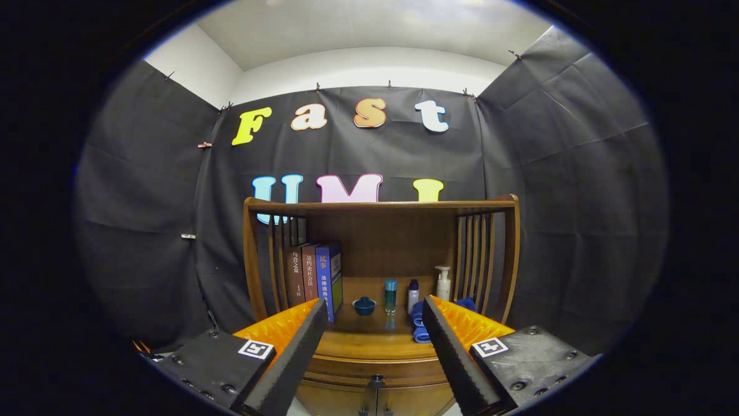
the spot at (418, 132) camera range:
104.9 cm.
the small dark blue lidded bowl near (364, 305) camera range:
56.3 cm.
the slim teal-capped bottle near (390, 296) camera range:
57.7 cm.
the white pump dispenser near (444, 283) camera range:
57.4 cm.
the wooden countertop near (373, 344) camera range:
39.1 cm.
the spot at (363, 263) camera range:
69.0 cm.
